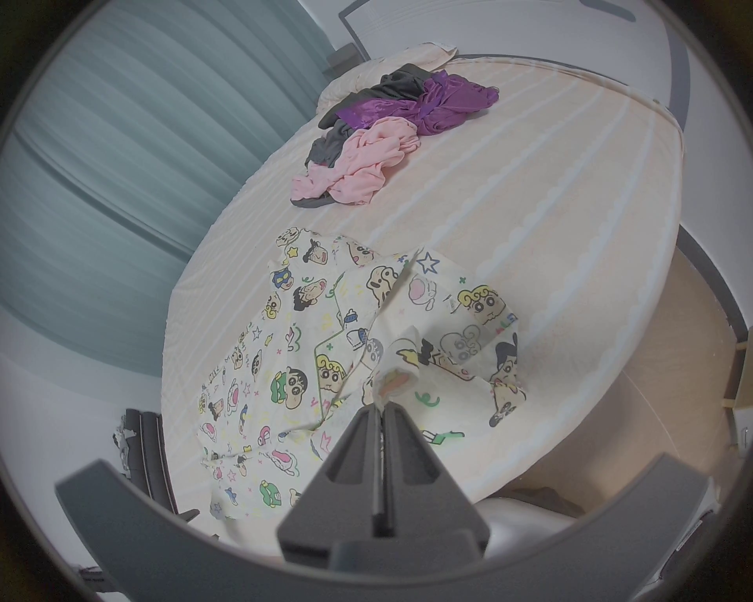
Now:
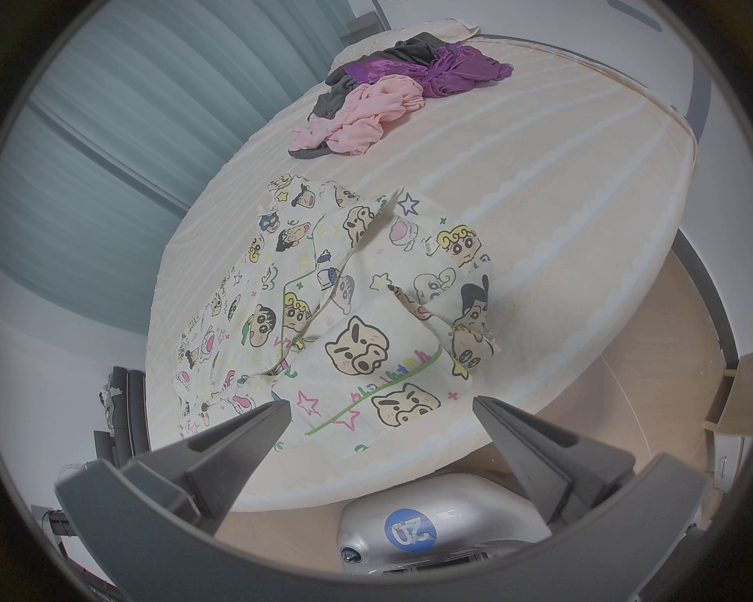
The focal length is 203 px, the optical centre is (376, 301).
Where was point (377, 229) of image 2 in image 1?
[397, 287]
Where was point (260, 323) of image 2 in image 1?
[292, 386]
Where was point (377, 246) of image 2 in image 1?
[398, 305]
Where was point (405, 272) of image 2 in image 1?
[430, 332]
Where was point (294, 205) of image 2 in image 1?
[306, 260]
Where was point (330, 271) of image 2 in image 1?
[359, 331]
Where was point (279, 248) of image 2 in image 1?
[298, 307]
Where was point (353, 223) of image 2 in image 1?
[377, 284]
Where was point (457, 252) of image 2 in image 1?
[479, 310]
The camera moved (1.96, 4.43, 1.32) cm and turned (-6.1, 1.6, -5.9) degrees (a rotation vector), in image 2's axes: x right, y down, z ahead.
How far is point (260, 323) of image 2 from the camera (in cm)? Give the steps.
Same point in image 1: (292, 386)
Lens distortion: too large to triangulate
Depth by eye ~ 24.8 cm
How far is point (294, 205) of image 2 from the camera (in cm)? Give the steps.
Same point in image 1: (306, 260)
Lens distortion: too large to triangulate
Depth by eye ~ 30.0 cm
